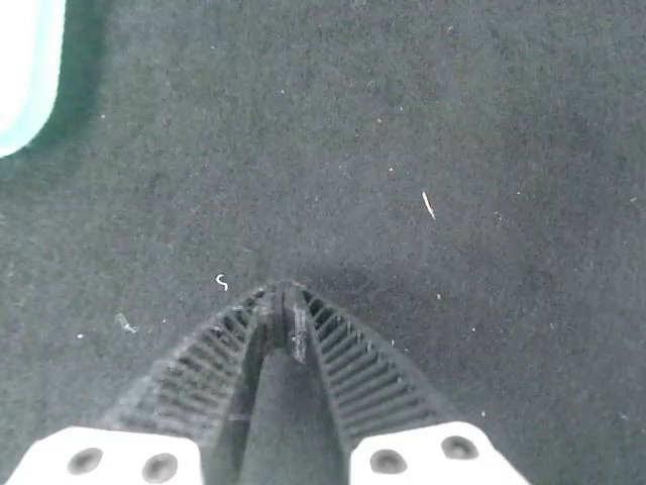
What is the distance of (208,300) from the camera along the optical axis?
14.0cm

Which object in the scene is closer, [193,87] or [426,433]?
[426,433]

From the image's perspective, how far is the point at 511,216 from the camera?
153 millimetres

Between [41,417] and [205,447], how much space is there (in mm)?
85

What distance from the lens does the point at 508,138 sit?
15.4 cm

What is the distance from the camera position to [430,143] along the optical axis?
15.2cm

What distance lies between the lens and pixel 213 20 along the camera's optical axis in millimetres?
148

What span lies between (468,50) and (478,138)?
3.0 cm

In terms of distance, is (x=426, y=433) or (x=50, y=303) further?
(x=50, y=303)

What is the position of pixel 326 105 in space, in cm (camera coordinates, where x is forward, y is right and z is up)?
(14.9, 0.3, 4.3)

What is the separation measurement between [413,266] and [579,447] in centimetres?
8.0

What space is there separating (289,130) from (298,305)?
0.194 feet

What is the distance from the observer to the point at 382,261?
0.15 m

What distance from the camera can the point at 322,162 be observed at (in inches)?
5.80

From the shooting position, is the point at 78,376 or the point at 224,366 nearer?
the point at 224,366

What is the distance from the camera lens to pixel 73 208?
0.455 ft

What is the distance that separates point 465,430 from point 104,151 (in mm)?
125

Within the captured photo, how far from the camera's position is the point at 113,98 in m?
0.14

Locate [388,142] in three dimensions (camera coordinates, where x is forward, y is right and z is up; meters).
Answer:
(0.149, 0.023, 0.031)

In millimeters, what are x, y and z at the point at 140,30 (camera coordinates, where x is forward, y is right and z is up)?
(145, -56, 65)
